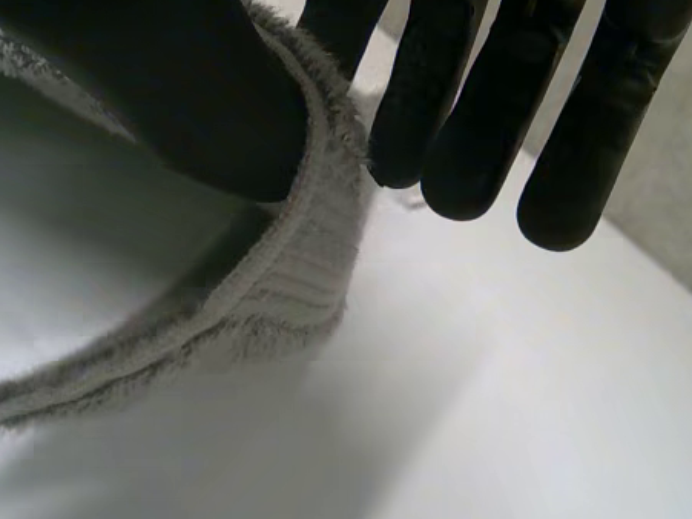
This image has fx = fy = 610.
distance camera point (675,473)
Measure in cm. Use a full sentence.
In camera coordinates, point (675,473) has a depth of 39.8 centimeters.
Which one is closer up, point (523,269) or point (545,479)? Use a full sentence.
The nearer to the camera, of point (523,269) and point (545,479), is point (545,479).
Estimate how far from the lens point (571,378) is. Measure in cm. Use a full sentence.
In this image, the depth of point (571,378) is roughly 41.2 centimeters.
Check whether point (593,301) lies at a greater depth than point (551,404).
yes
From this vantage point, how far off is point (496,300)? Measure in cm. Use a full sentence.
By my estimate, point (496,300) is 42.7 centimeters from the camera.
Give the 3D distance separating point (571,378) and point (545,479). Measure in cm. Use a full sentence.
As the crow flies, point (571,378) to point (545,479) is 8.8 centimeters.
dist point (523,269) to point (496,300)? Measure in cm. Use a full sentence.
Measured point to point, point (523,269) and point (496,300) are 5.5 centimeters apart.
